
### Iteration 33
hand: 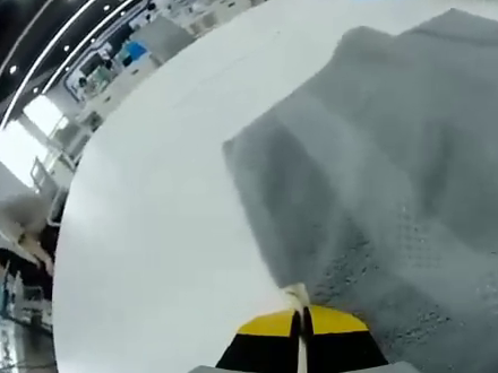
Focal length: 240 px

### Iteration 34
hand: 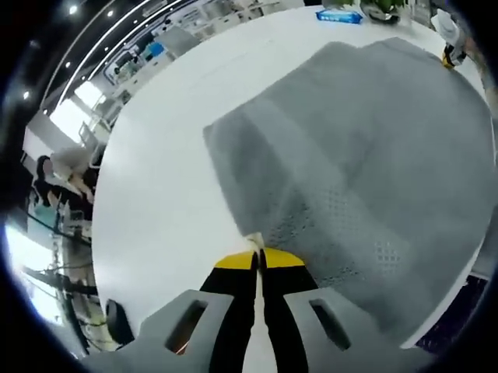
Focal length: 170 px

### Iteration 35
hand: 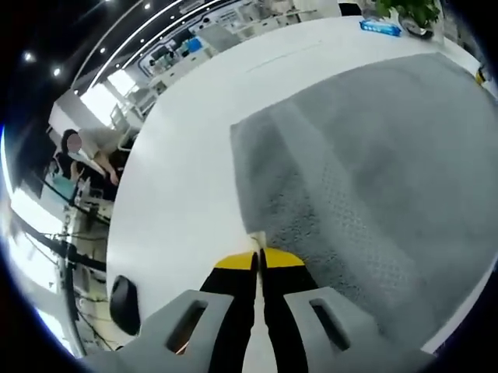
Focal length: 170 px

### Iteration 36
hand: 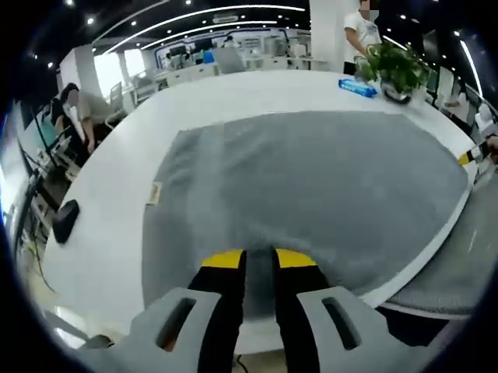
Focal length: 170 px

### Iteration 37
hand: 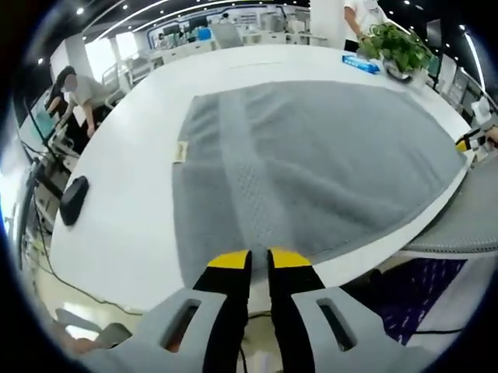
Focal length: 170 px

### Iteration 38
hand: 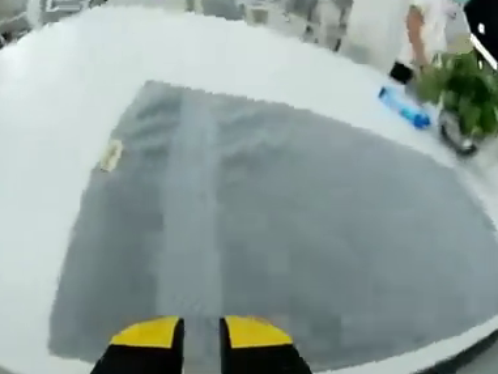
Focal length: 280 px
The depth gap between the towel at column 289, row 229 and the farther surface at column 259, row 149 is 73 millimetres.
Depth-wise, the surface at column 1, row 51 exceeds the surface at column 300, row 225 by 107 millimetres.
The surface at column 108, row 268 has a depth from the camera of 144 millimetres.
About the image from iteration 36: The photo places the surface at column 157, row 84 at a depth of 1954 millimetres.
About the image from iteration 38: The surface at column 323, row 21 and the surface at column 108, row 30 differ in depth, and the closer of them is the surface at column 108, row 30.
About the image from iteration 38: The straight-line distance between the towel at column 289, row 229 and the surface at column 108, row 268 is 140 millimetres.
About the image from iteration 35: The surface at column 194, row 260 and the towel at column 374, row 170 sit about 187 millimetres from each other.
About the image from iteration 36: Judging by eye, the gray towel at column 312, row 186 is 180 millimetres from the camera.
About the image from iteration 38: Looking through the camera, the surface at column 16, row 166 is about 168 millimetres away.
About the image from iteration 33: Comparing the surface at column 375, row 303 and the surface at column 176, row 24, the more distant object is the surface at column 176, row 24.
